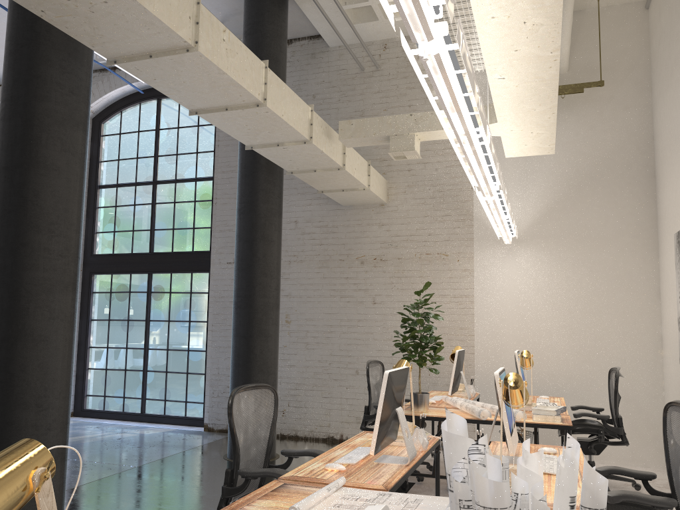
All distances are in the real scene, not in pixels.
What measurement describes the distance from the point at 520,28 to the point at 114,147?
771cm

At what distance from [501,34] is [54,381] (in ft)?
10.9

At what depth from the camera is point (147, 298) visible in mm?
8880

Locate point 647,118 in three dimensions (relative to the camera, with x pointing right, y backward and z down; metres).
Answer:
(3.45, -6.61, -1.63)

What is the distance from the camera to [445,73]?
89.0 inches

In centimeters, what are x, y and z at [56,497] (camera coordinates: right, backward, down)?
(-172, -356, 141)

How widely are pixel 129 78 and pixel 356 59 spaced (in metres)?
3.81

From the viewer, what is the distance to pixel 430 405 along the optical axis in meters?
5.26

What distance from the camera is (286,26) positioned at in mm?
6953

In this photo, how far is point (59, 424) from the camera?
3.60 meters

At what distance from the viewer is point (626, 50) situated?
6.76 m

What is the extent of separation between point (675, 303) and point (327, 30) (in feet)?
16.9

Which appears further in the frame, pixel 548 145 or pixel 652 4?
pixel 652 4

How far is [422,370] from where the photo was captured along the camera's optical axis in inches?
280

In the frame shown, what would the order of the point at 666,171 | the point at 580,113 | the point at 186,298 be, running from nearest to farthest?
the point at 666,171 → the point at 580,113 → the point at 186,298

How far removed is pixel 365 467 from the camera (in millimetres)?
2965

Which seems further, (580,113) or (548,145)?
(580,113)

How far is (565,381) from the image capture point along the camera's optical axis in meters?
6.59

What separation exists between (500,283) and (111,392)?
5.98 m

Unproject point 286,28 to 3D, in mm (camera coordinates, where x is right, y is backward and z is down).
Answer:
(-631, -6951, -2777)

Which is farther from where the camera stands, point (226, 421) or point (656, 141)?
point (226, 421)

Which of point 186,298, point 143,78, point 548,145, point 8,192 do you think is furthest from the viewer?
point 186,298

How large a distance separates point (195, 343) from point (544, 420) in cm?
551
